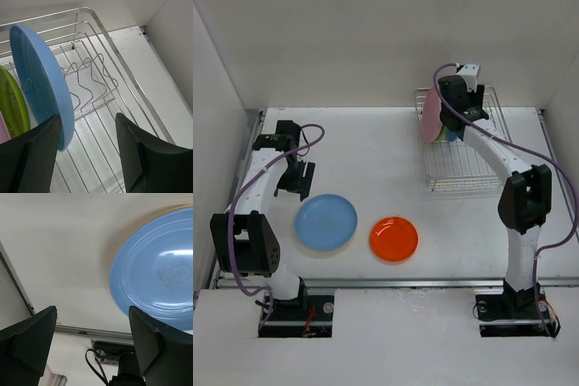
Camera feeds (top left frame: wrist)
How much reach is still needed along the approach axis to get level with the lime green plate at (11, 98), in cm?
10.4 cm from the fingertips.

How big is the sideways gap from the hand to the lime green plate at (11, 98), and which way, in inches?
It's 5.7 in to the left.

